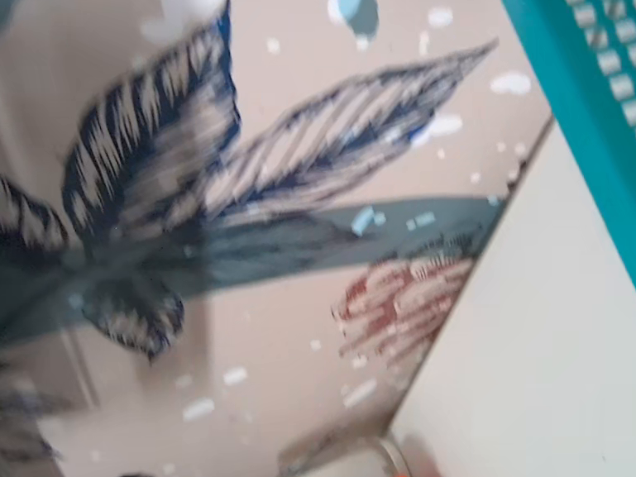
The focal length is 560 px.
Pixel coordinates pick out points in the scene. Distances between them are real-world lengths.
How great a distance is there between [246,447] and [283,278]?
1.065 ft

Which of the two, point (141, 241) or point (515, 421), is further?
point (515, 421)

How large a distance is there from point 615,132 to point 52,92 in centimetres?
25.8

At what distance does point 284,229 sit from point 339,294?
0.366 ft

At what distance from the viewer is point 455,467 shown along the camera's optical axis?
22.59 inches

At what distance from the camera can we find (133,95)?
0.304m

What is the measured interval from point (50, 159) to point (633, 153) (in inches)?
11.30

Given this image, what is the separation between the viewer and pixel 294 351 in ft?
1.871

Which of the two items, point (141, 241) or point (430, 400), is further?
point (430, 400)

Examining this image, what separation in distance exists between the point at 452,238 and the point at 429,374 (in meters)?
0.181

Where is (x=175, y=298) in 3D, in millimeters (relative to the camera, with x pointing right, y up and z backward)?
(-101, -40, -450)

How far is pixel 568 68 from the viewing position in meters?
0.184

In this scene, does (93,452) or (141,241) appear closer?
(141,241)

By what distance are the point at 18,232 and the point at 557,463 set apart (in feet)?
1.270

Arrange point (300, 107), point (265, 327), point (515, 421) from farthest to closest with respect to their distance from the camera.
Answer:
point (265, 327) > point (515, 421) > point (300, 107)

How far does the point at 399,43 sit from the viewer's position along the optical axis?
31.5 cm

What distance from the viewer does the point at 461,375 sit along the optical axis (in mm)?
530

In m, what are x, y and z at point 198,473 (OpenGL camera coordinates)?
(-0.132, -0.258, -0.728)

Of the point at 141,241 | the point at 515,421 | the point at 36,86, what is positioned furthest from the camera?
the point at 515,421

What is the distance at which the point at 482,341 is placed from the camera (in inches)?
18.96

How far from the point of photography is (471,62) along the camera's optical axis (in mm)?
334

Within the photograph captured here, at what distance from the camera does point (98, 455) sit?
1.988 ft

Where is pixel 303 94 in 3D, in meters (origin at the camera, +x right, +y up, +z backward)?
(-0.006, 0.080, -0.330)
